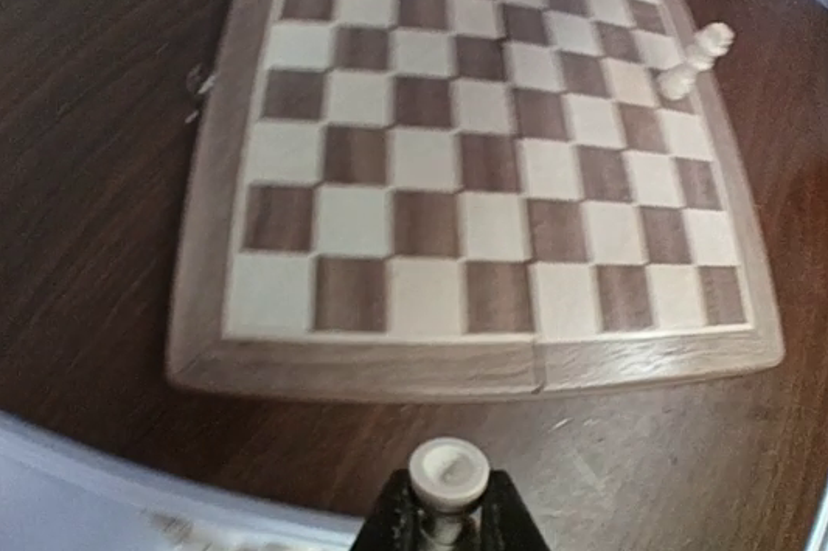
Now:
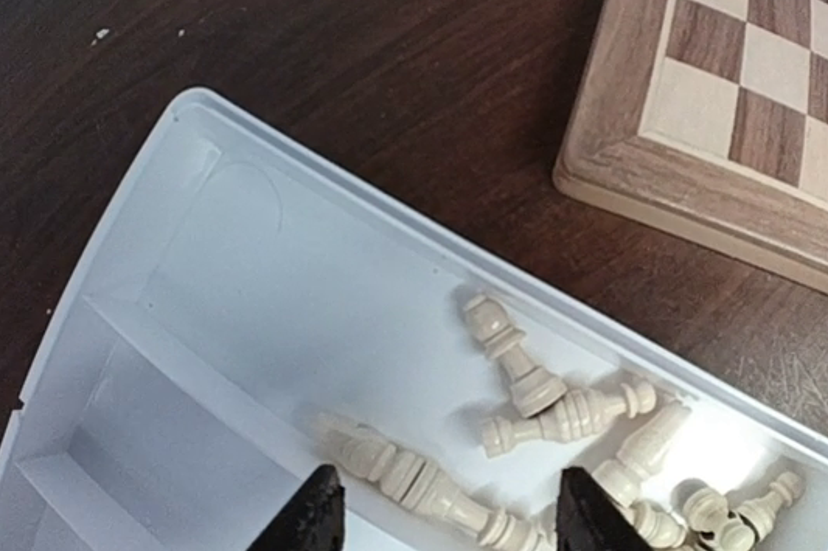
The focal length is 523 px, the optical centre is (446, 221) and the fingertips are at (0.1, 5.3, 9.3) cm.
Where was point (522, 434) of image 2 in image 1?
out of view
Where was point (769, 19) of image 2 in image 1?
[345, 171]
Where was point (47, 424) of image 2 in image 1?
out of view
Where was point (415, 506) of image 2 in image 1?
out of view
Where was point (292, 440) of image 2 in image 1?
out of view
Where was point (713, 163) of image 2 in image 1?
[298, 340]
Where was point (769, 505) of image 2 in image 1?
out of view
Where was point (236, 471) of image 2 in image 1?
out of view
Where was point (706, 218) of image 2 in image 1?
[300, 392]
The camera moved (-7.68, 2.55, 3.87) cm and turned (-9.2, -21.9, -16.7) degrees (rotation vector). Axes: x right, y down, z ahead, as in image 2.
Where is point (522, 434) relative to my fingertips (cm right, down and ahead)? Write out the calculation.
In image 1: out of view, so can't triangulate
Depth by eye ~ 15.7 cm
Right of the camera ~ 2.4 cm
Down from the camera ~ 6.8 cm
From the fingertips = (right, down, depth) - fingertips = (2.4, 6.8, 15.7) - (0.1, 5.3, 9.3) = (2.3, 1.5, 6.4) cm
Between the fingers? no
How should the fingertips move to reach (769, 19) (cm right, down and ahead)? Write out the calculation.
In image 1: (345, 171)
Lens distortion: too large to triangulate
Depth by eye ~ 17.0 cm
Right of the camera ~ 12.8 cm
Down from the camera ~ -8.0 cm
From the fingertips = (right, down, depth) - fingertips = (12.8, -8.0, 17.0) - (0.1, 5.3, 9.3) = (12.7, -13.3, 7.7) cm
Between the fingers? no
